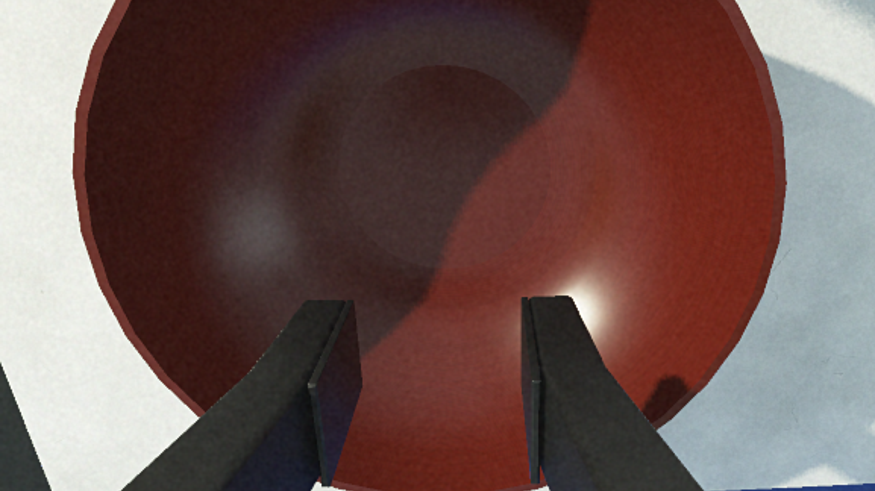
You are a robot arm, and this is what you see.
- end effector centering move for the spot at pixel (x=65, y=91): 5 inches to the left; 1 inch up
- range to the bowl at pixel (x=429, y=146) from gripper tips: 4 inches
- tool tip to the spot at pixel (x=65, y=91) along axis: 4 inches
